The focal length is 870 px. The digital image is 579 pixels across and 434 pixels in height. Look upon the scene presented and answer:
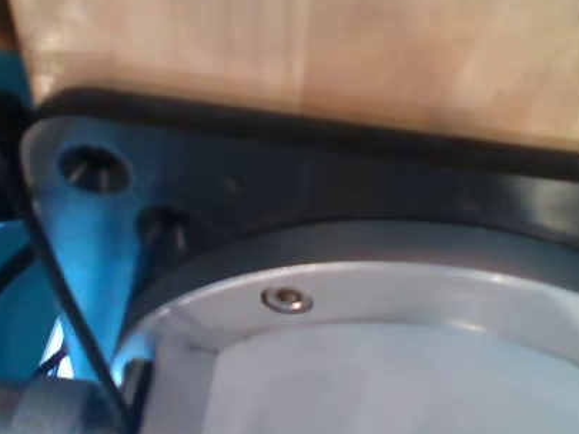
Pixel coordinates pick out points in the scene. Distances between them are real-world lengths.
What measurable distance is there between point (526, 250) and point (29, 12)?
80 millimetres

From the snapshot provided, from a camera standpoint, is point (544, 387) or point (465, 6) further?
point (544, 387)

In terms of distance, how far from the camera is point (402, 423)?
129 mm

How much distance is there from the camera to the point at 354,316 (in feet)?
0.47

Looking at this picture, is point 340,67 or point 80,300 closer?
point 340,67

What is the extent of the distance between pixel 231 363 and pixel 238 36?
0.190 ft

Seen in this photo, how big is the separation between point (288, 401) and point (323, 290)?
0.060ft

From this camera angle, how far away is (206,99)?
127mm

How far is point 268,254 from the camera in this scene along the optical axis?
13.6 cm

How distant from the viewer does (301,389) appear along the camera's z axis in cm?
13.6

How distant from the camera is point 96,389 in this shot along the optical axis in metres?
0.16

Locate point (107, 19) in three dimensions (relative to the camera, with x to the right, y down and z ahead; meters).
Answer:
(-0.025, -0.027, 0.118)

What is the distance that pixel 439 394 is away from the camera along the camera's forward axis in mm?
132

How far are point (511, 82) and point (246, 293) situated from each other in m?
0.06

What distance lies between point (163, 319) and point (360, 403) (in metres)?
0.04

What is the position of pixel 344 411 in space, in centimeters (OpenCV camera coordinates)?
(0.8, 2.9, 13.1)

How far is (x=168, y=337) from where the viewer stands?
6.14 inches

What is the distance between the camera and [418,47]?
0.11 m

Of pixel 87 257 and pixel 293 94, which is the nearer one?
pixel 293 94

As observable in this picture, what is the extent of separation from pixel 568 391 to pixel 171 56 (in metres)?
0.08

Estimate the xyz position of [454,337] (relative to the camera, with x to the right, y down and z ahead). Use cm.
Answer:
(2.6, 1.9, 13.9)
